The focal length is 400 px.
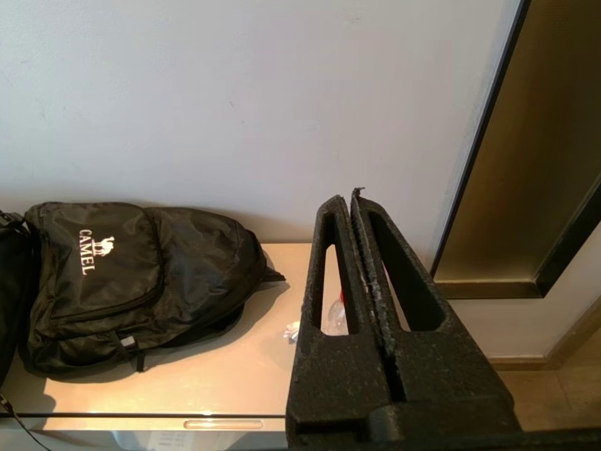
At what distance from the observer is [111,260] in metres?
0.638

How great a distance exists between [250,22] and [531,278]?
0.860 meters

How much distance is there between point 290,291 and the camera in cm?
71.3

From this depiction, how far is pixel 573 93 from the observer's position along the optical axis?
1.896ft

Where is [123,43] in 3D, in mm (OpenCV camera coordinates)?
(-234, -239, 524)

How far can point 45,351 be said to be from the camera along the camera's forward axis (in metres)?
0.607

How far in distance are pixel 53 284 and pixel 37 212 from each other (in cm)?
14.2

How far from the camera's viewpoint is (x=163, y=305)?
63.8cm

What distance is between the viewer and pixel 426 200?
0.725 metres

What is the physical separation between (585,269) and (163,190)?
0.934m

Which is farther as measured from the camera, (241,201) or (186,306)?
(241,201)

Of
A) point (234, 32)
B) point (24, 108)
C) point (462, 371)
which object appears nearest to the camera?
point (462, 371)

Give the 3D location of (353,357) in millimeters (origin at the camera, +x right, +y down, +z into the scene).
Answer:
(10, 26, 79)

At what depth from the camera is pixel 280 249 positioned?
2.535ft

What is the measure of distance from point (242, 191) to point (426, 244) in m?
0.388

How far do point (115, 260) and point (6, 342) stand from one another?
0.601ft

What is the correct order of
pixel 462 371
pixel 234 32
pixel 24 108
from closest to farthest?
pixel 462 371 → pixel 234 32 → pixel 24 108

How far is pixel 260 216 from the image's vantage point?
758 millimetres

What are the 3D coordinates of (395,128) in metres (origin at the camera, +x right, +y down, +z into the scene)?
(0.144, -0.147, 0.613)

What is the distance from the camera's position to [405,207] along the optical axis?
73.8cm

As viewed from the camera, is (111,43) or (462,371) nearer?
(462,371)

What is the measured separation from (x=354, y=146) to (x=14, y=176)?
0.594m

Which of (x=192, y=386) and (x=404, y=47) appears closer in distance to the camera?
(x=404, y=47)
